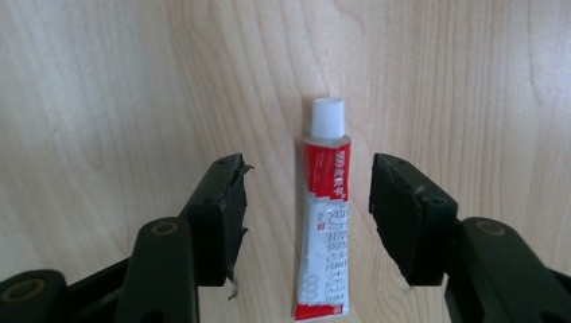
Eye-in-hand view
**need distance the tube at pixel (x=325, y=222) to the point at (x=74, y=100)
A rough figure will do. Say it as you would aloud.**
Thirteen centimetres

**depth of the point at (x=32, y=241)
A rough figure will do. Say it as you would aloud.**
Fifteen centimetres

